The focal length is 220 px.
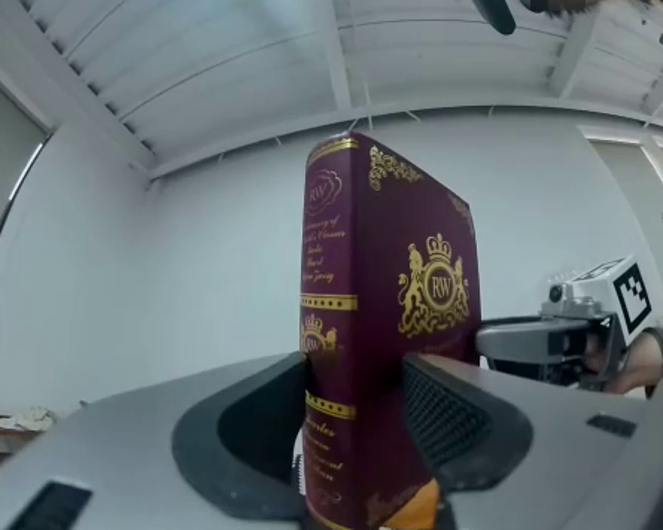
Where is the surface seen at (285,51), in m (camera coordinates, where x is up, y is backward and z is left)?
(1.394, -1.109, 0.337)

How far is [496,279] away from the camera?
106.0 cm

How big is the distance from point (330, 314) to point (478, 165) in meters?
1.690

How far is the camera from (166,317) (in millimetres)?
1445

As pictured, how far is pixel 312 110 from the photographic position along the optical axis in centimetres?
147.9

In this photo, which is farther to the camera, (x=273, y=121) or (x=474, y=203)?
(x=273, y=121)

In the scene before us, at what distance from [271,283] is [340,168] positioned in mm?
1299

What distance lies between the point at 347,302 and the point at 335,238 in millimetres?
29

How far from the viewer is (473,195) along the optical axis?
47.96 inches

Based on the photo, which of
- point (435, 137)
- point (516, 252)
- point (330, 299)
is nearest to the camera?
point (330, 299)

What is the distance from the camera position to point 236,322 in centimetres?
131.8

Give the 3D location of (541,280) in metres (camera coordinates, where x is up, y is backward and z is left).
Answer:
(-0.113, -0.988, -1.202)

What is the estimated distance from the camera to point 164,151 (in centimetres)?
176.8

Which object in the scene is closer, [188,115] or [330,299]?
[330,299]

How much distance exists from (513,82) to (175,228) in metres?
3.109

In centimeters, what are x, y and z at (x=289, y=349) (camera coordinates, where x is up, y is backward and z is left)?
(-46.1, -119.8, 23.0)

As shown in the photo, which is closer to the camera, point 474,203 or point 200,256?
point 474,203

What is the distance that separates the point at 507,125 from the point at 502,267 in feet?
4.085

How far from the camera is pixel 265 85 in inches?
52.50

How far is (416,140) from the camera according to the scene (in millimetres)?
1418

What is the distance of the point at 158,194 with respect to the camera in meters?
1.850

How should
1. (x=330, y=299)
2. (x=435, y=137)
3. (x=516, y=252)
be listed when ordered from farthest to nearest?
(x=435, y=137) > (x=516, y=252) > (x=330, y=299)

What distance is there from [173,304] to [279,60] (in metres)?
1.852
